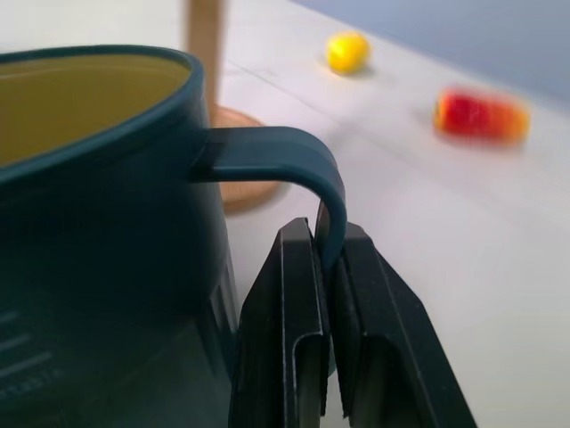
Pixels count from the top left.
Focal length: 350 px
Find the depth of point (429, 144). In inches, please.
13.5in

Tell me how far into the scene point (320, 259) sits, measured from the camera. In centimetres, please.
7.3cm

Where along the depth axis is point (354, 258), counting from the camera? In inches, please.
2.8in

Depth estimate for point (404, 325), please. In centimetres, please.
6.0cm

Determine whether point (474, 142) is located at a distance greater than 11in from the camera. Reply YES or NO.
YES

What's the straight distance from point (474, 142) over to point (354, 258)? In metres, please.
0.345m

